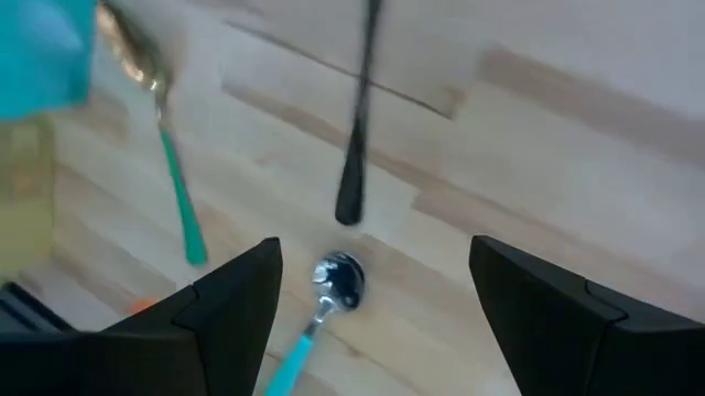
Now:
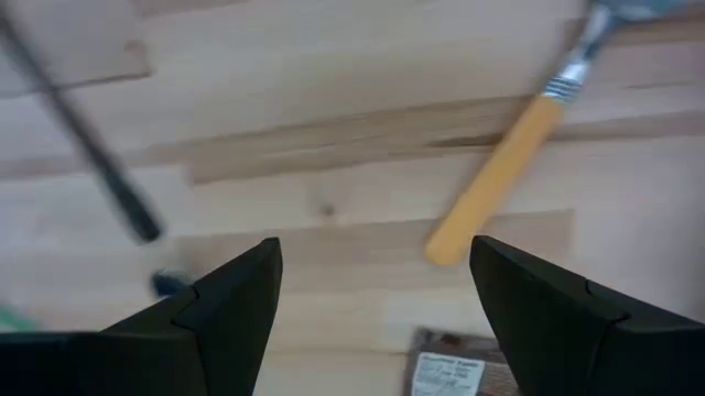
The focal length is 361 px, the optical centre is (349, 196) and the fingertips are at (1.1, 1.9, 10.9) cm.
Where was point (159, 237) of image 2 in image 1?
[352, 225]
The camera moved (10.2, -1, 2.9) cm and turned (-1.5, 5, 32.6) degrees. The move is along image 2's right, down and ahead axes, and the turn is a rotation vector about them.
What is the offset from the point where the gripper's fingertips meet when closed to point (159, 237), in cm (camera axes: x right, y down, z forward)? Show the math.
Match in image 1: (352, 225)
Lens distortion: small
Corrected for the turn = (352, 225) rotated by (1.5, -5, -32.6) degrees = (335, 219)
Disparity in x = 335 − 159 = 176 px
Pixels from centre = 335 − 349 = -14 px
Depth = (focal length × move right − pixels from centre × move ahead) / disparity = (361 × 10.2 − (-14) × 2.9) / 176 = (3682.2 − (-40.6)) / 176 = 3722.8 / 176 = 21.2 cm
Right of the camera = (x − centre x) × depth / focal length = (159 − 349) × 21.2 / 361 = -11.2 cm
Down from the camera = (y − centre y) × depth / focal length = (237 − 196) × 21.2 / 361 = 2.4 cm
From the fingertips = (right, down, depth) − fingertips = (-11.2, 2.4, 21.2) − (1.1, 1.9, 10.9) = (-12.3, 0.5, 10.3) cm
Between the fingers? no
